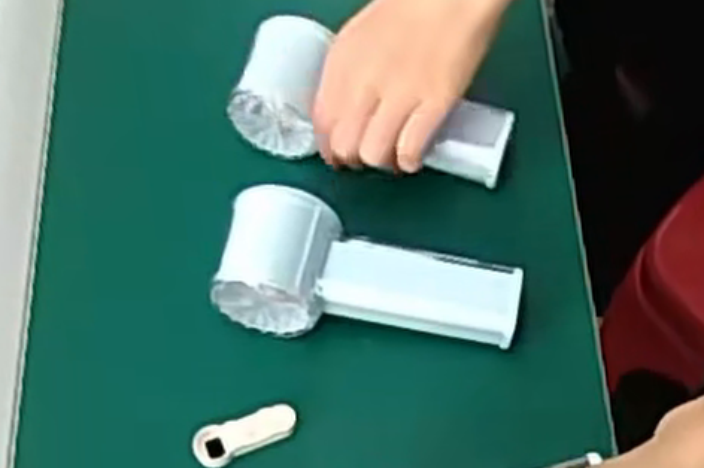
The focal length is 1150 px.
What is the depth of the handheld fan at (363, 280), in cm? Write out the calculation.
Edges: (224, 245), (518, 326)
Real size: about 15.7 cm
Apparent size = sqrt((518 - 224)^2 + (326 - 245)^2) = 305 px
Depth = focal length * real size / apparent size = 1150 * 15.7 / 305 = 59.2 cm
